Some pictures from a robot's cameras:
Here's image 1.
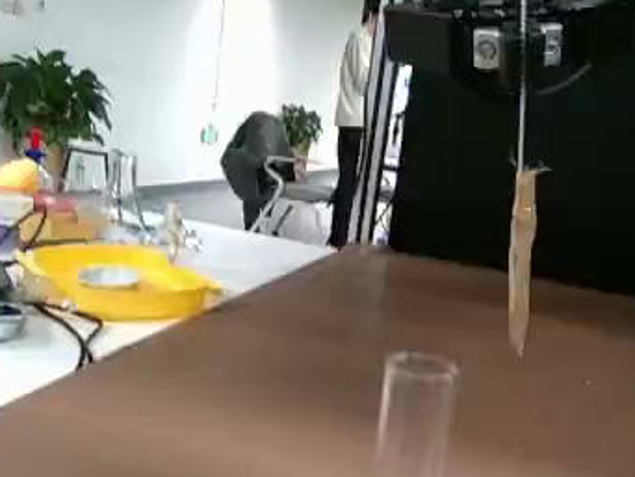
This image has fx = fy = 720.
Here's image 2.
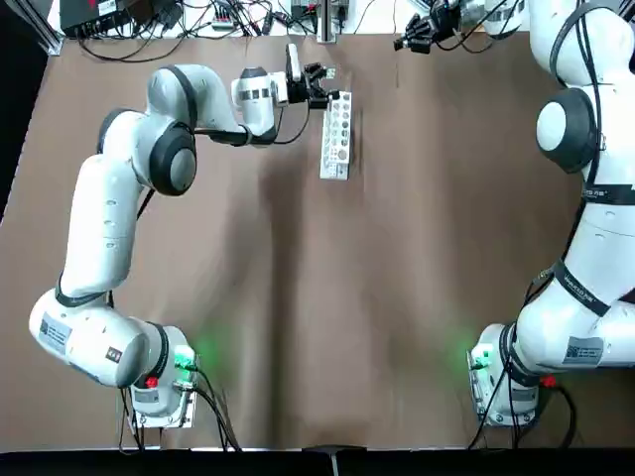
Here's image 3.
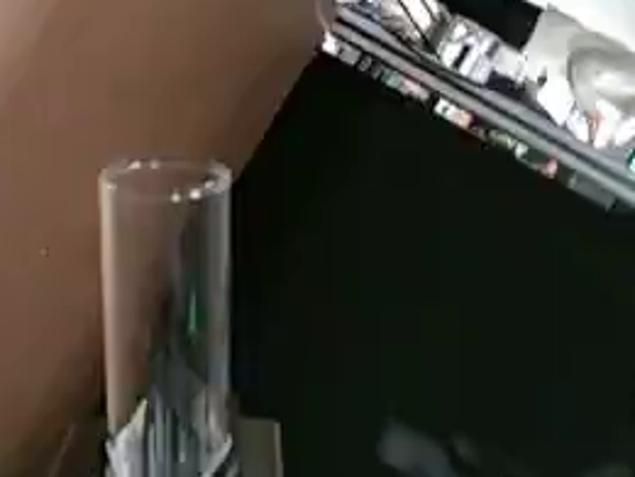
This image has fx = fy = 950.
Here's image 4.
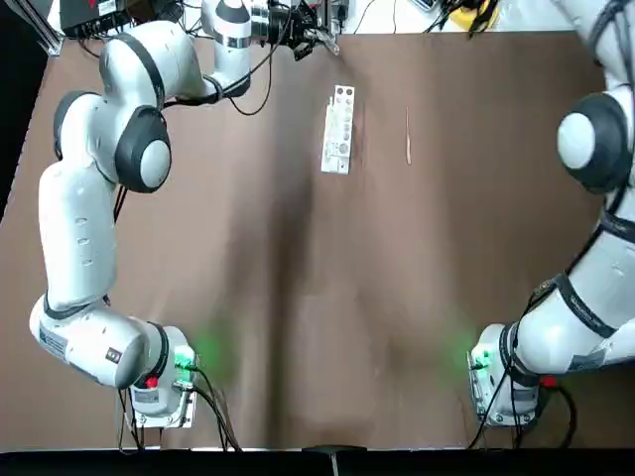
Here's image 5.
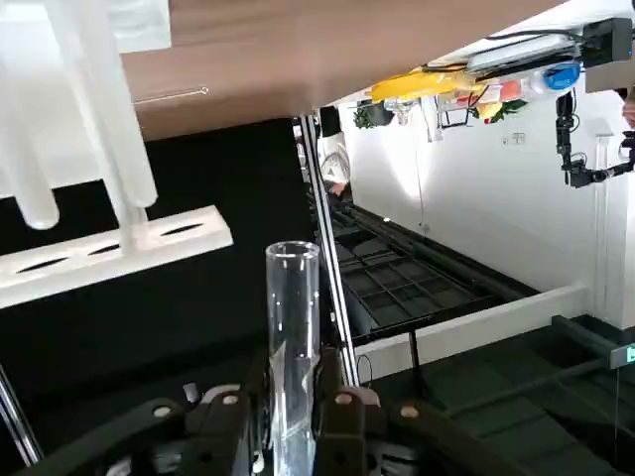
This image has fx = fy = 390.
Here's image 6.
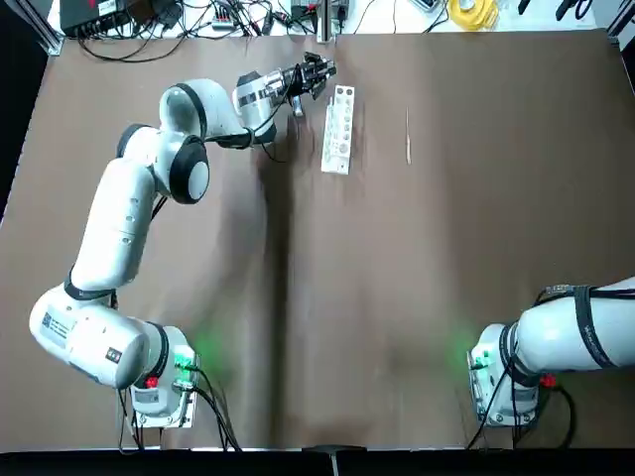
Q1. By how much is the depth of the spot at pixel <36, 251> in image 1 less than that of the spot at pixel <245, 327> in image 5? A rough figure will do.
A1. 57 centimetres.

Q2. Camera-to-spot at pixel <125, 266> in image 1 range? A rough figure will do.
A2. ~88 centimetres.

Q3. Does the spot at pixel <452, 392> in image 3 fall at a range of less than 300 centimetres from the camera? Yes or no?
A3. Yes.

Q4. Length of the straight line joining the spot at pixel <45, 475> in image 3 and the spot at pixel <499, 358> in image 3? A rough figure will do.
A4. ~65 centimetres.

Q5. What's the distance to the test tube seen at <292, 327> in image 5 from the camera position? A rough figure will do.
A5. ~14 centimetres.

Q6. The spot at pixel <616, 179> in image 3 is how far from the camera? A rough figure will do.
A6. ~129 centimetres.

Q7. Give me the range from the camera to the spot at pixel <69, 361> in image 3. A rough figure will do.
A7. ~112 centimetres.

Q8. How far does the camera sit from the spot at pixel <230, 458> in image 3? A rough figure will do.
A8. ~14 centimetres.

